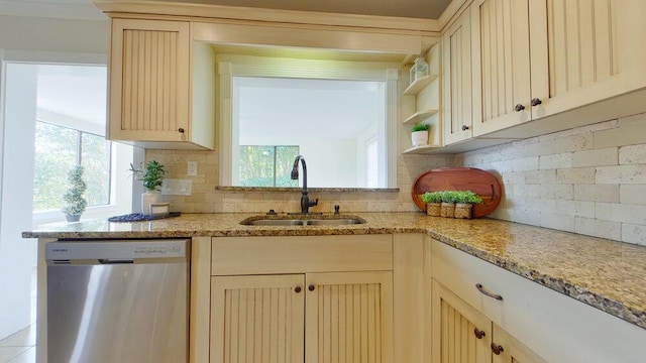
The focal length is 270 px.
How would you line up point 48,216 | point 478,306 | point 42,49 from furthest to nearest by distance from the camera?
point 48,216 → point 42,49 → point 478,306

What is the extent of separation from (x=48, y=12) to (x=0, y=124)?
920 mm

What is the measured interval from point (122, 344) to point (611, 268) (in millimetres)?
1774

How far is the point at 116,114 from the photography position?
150 centimetres

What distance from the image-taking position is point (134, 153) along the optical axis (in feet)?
6.22

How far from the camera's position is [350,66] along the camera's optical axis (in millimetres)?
1968

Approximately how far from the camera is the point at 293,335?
1241 mm

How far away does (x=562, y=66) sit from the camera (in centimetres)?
91

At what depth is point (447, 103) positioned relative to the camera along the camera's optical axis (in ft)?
5.28

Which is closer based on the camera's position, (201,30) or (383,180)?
(201,30)

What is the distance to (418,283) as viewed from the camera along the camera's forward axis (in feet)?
4.26

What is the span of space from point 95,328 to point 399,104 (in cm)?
216

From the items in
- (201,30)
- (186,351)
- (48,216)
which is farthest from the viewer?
(48,216)

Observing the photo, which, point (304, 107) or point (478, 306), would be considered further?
point (304, 107)

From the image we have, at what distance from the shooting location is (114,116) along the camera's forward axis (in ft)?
4.92

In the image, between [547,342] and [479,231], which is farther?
[479,231]

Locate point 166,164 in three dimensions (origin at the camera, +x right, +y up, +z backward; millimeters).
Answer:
(-1097, 116, -1856)

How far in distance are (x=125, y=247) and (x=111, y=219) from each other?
1.60ft

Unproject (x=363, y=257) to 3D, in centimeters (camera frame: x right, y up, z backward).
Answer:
(20, -37, -129)

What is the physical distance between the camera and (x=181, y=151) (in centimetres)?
186

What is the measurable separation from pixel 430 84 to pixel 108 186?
20.8 feet

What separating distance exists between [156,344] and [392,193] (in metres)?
1.61

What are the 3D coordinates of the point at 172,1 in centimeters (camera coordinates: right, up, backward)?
(-96, 115, -169)
